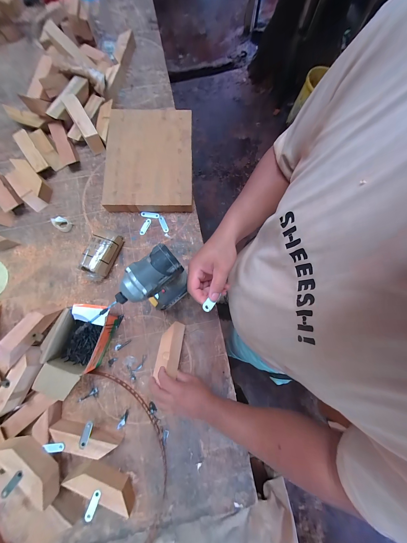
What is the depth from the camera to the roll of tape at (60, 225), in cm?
55.5
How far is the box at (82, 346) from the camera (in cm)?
46.4
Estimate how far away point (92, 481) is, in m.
0.40
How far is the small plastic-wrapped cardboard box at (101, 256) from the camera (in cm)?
52.6
